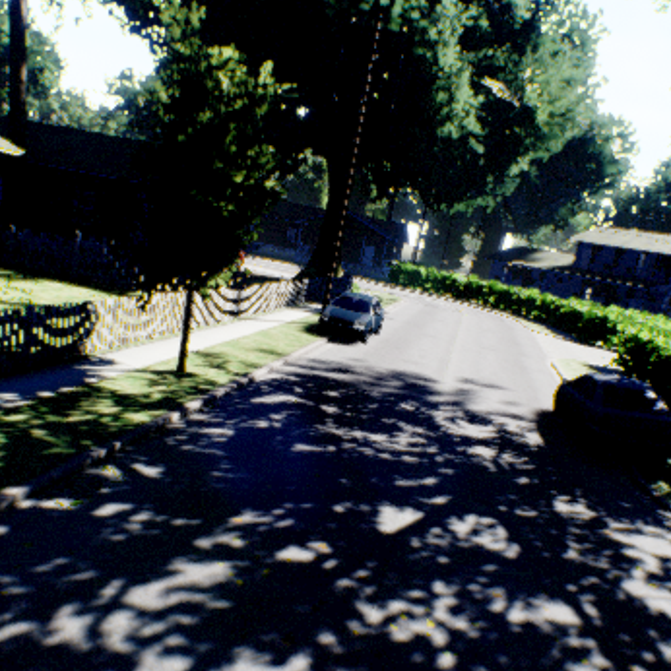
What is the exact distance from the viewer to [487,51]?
138 feet

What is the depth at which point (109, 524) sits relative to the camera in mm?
7270

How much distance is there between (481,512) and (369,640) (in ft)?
13.5

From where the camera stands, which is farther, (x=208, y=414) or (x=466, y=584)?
(x=208, y=414)

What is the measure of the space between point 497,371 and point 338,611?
17851 millimetres

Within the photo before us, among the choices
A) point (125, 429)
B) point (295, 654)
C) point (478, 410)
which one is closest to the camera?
point (295, 654)

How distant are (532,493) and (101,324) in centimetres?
1027

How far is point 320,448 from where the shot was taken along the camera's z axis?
36.6ft

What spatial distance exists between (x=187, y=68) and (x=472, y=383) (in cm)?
1234

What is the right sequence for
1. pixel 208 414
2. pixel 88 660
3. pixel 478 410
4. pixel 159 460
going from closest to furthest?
pixel 88 660, pixel 159 460, pixel 208 414, pixel 478 410

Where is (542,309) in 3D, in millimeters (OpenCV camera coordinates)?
(16985, -2035, 50736)

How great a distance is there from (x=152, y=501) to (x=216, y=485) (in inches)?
41.6

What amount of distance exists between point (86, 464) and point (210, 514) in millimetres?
2067

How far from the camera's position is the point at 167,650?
5341mm

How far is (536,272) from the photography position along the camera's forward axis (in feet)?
230

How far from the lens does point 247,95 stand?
41.7 ft

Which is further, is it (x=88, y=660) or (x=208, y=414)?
(x=208, y=414)

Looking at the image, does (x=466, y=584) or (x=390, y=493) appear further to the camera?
(x=390, y=493)

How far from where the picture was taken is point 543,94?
3740 cm

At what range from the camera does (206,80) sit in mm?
12590

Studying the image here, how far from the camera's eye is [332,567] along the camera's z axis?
23.6 ft

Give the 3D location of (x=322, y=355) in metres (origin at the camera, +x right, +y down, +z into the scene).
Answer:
(-0.38, 0.69, 19.79)

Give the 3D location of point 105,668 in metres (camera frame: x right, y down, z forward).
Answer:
(-1.88, 2.74, 5.02)
